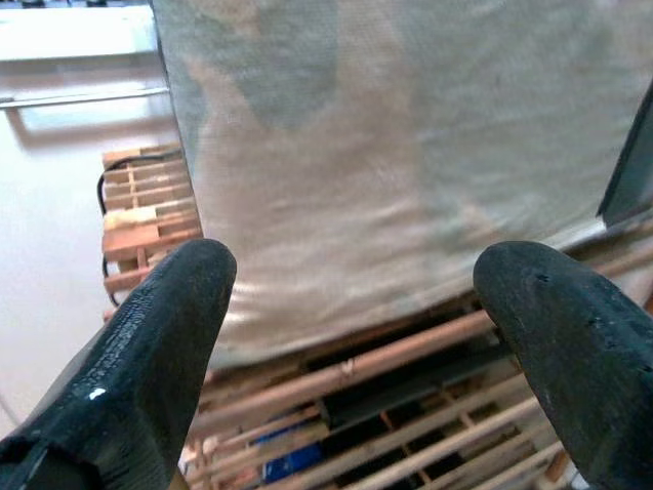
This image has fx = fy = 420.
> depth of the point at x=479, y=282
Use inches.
4.1 in
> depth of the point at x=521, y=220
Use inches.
11.0 in
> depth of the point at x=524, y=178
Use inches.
10.2 in
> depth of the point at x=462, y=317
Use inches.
11.8 in
